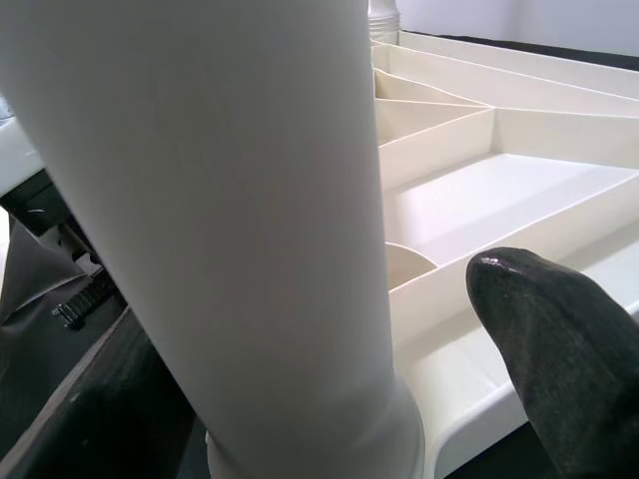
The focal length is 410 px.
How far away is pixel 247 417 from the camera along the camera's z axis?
0.064m

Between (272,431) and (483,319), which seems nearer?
(272,431)

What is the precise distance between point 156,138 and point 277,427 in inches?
1.86

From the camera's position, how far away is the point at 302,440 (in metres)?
0.066

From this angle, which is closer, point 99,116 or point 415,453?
point 99,116

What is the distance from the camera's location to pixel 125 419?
0.059m

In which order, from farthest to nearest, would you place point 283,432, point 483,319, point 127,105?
point 483,319 → point 283,432 → point 127,105

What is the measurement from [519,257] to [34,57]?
0.085m

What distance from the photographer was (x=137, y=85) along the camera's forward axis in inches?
1.73

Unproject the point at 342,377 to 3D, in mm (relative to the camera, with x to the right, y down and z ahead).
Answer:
(3, 23, 64)

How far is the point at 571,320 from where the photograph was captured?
6.3 cm

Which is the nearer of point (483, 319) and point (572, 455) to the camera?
point (572, 455)

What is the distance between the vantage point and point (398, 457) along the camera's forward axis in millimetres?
83

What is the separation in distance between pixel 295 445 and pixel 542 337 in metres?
0.046

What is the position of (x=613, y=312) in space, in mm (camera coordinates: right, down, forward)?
(45, 12, 63)

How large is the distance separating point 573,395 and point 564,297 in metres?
0.015

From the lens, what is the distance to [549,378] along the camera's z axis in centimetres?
6.7

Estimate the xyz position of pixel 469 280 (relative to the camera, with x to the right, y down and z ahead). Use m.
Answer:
(0.035, 0.011, 0.096)

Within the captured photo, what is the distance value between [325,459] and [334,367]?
20mm

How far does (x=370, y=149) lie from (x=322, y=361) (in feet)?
0.107

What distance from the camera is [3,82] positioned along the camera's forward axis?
47 mm

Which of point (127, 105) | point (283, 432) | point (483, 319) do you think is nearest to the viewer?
point (127, 105)

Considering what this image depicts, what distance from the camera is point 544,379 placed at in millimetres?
68
